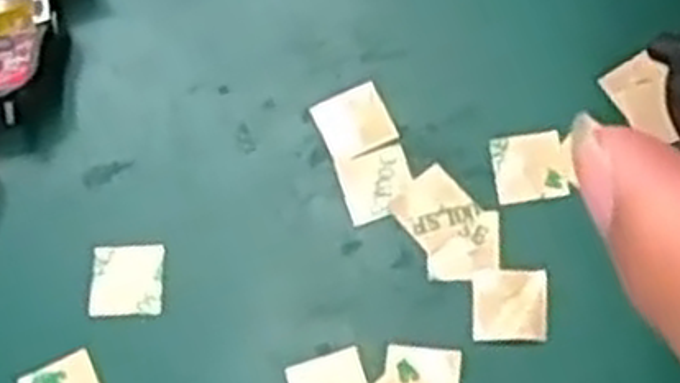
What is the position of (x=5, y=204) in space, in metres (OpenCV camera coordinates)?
(-0.074, 0.003, 0.276)

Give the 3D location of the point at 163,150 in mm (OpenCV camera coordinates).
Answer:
(-39, -9, 278)

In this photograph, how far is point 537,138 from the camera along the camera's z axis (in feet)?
0.886

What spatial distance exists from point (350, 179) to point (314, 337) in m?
0.035

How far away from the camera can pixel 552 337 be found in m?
0.254

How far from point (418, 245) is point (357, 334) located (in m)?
0.023

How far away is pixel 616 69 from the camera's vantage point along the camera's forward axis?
10.78 inches

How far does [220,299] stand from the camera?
265 millimetres

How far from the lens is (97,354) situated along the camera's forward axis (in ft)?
0.860

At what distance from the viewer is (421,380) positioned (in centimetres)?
25.3

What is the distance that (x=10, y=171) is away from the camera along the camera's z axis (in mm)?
278

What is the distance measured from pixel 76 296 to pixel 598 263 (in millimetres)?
111

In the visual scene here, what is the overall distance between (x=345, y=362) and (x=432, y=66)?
0.230 feet

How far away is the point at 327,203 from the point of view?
0.270 m

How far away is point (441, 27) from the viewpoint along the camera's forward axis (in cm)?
28.3

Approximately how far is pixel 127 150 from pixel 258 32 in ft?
0.132

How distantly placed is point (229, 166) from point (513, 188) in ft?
0.205

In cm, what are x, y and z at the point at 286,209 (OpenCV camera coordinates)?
(-1.2, 0.4, 27.1)
